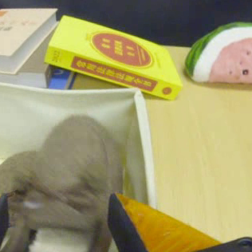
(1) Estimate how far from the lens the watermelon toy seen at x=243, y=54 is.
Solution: 19.9 in
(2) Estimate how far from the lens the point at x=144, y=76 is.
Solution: 18.2 in
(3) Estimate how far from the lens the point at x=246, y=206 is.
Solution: 12.6 in
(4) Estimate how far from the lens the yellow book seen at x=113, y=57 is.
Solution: 18.1 in
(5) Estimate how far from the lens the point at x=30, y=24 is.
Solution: 20.3 in
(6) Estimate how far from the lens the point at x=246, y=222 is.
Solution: 11.8 in
